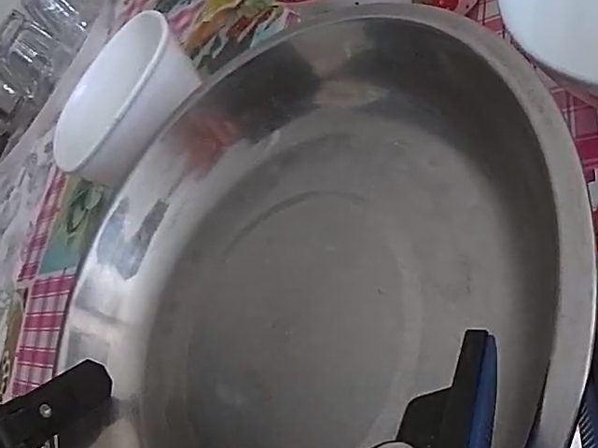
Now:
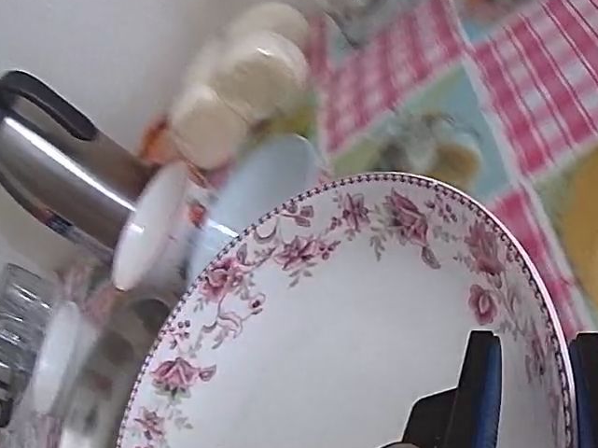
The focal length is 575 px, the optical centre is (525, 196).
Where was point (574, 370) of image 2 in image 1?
on the gripper
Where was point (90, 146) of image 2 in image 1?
out of view
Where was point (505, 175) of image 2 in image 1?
out of view
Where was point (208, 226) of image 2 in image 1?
out of view
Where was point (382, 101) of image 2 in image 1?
out of view
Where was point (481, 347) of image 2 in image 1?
on the gripper
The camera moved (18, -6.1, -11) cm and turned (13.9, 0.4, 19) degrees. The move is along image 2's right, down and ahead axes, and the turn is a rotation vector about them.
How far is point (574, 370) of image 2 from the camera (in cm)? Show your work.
In image 1: it moves with the camera, so can't triangulate
Depth by eye ≈ 10.2 cm
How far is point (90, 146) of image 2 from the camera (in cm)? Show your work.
In image 1: out of view, so can't triangulate
Depth by eye ≈ 49.0 cm
